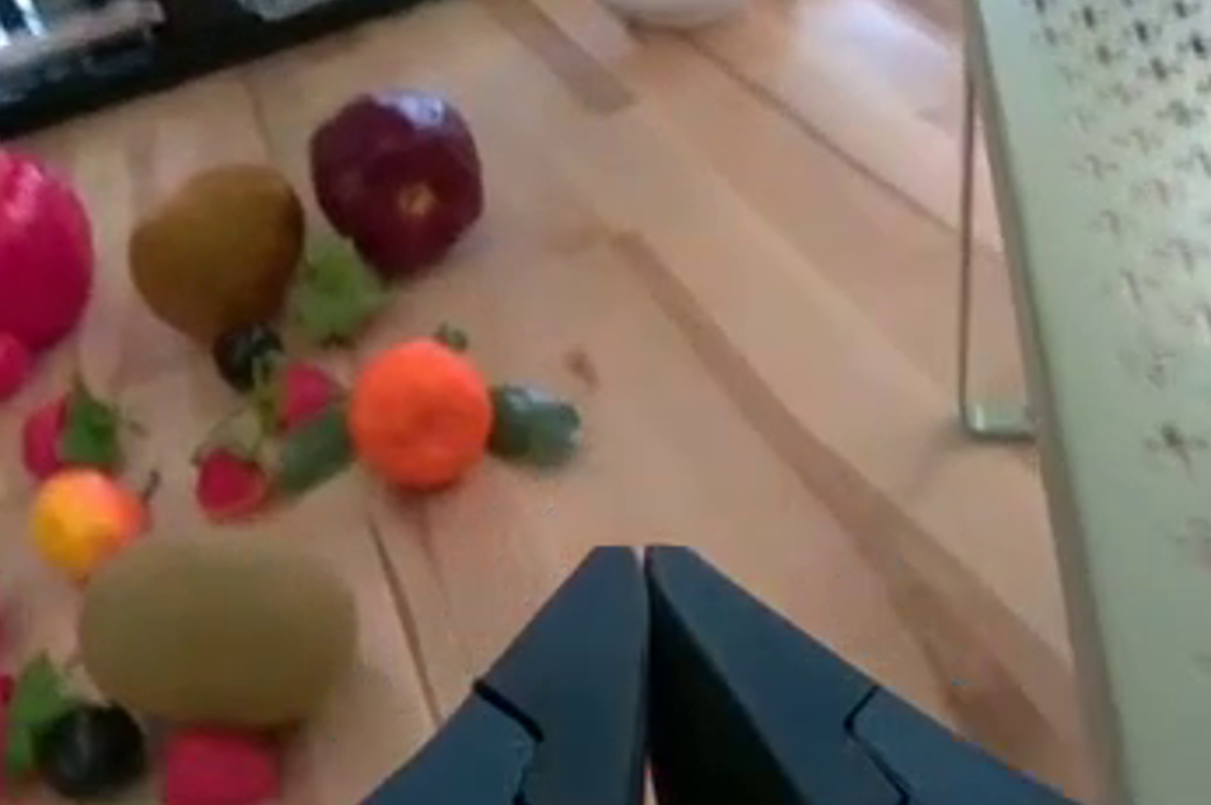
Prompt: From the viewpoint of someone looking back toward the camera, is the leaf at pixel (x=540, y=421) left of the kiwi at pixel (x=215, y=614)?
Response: yes

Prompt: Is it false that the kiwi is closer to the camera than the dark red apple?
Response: no

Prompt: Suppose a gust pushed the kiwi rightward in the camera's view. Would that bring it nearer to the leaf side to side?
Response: yes

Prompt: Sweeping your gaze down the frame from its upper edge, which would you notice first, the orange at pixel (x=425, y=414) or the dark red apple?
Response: the dark red apple

